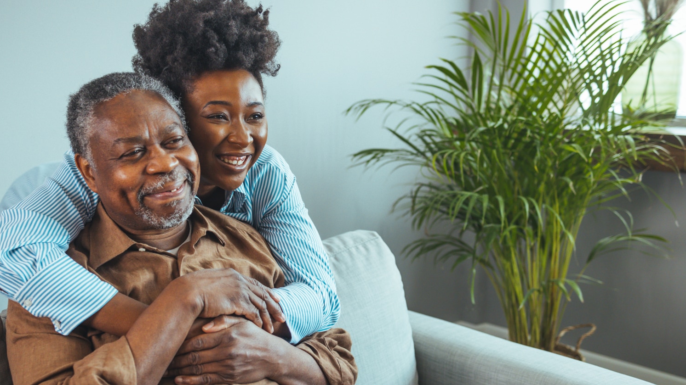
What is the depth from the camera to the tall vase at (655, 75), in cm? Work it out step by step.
Opposite edges: (643, 37), (635, 112)
True span parallel to the image plane: about 28.4 cm
Span in pixels = sqrt((643 - 635)^2 + (112 - 37)^2) = 75 px
Focal length: about 640 px
Depth = focal length * true span / span in pixels = 640 * 28.4 / 75 = 242.3 cm
